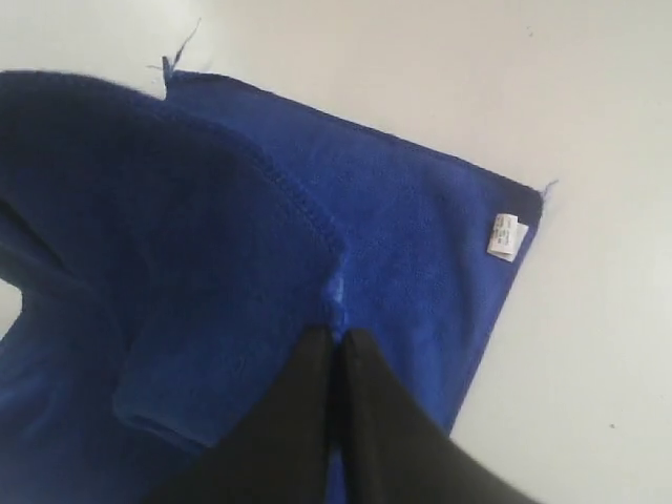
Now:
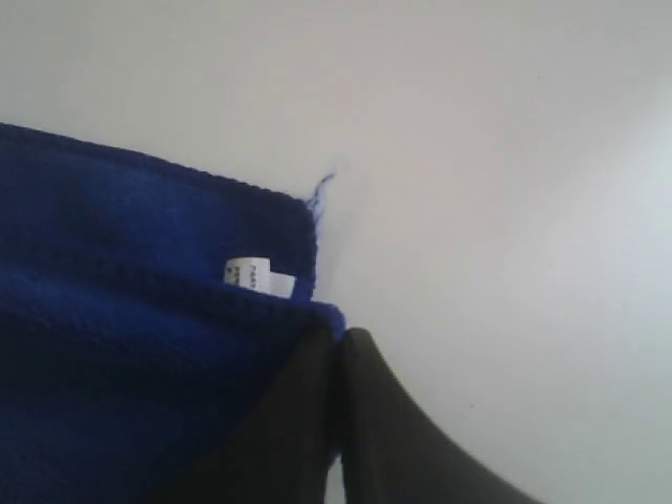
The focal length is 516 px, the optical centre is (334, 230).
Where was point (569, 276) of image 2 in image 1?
[665, 213]
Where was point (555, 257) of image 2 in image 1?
[660, 203]
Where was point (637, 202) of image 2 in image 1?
out of view
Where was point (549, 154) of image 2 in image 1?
[670, 150]
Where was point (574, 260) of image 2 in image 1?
[670, 206]
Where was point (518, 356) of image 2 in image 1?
[628, 245]
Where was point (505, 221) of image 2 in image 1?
[635, 183]
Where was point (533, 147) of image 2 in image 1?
[661, 146]
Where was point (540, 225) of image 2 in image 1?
[655, 187]
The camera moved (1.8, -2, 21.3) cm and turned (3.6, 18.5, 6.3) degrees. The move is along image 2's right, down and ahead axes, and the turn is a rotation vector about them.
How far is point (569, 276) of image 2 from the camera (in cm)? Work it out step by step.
In image 1: (665, 213)
Lens distortion: small
With the camera's turn undone = (665, 213) rotated by (-3.6, -18.5, -6.3) degrees = (463, 223)
Shift in x = 463 - 569 = -106 px
Pixels from centre = 463 - 334 = 129 px
Depth = (focal length × move right - pixels from centre × move ahead) / shift = (516 × 1.8 - 129 × 21.3) / (-106) = (928.8 - 2747.7) / (-106) = -1818.9 / (-106) = 17.2 cm
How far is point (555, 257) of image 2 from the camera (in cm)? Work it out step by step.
In image 1: (660, 203)
Lens distortion: small
With the camera's turn undone = (660, 203) rotated by (-3.6, -18.5, -6.3) degrees = (458, 215)
Shift in x = 458 - 555 = -97 px
Pixels from centre = 458 - 334 = 124 px
Depth = (focal length × move right - pixels from centre × move ahead) / shift = (516 × 1.8 - 124 × 21.3) / (-97) = (928.8 - 2641.2) / (-97) = -1712.4 / (-97) = 17.7 cm
